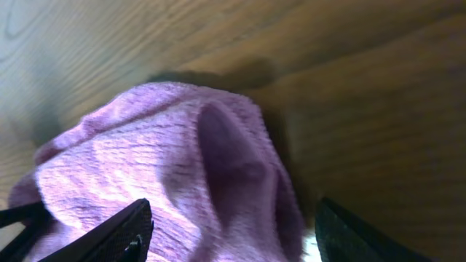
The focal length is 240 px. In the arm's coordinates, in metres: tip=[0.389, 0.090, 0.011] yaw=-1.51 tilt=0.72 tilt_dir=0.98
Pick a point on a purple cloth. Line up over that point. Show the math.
Purple cloth: pixel (172, 146)
Where the gripper would land: (230, 216)
Gap right in the image ≈ -0.022 m
Gap up in the image ≈ 0.027 m
Image right, in the arm's axes = (cos(yaw), sin(yaw)) = (cos(-1.51), sin(-1.51)) = (0.061, -0.998)
Image up, in the arm's axes = (-sin(yaw), cos(yaw)) = (0.998, 0.061)
Move = gap right * image right + gap up * image up = -0.022 * (0.061, -0.998) + 0.027 * (0.998, 0.061) = (0.026, 0.024) m
Target = tip + move = (0.389, 0.090) + (0.026, 0.024) = (0.415, 0.114) m
Length of the move = sqrt(0.026^2 + 0.024^2) = 0.035 m
Lined up already (within 0.02 m)? 0.035 >= 0.02, so no
